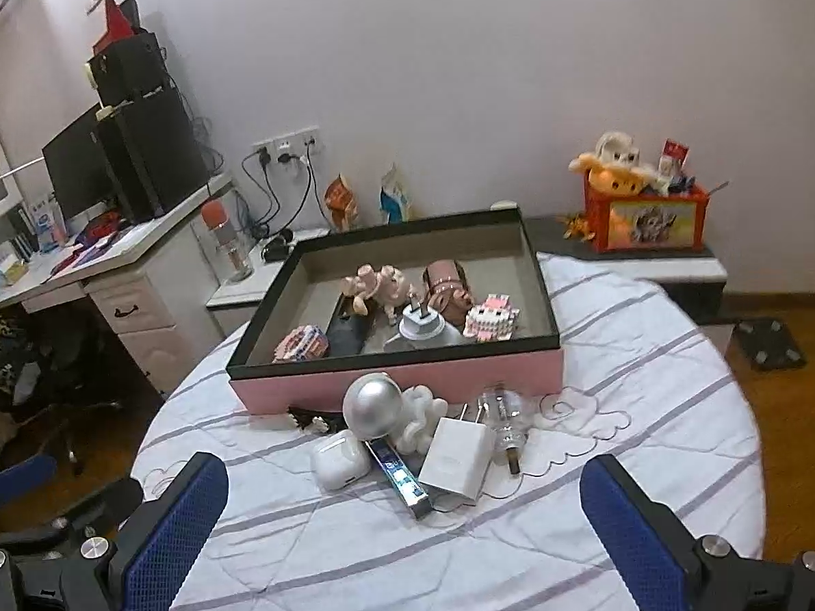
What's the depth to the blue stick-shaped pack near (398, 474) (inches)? 11.1 inches
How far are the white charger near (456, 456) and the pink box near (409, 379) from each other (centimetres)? 7.9 centimetres
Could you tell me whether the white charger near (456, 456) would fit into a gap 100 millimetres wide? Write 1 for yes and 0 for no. 1
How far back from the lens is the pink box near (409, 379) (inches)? 12.9 inches
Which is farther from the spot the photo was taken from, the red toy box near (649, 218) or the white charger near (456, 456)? the red toy box
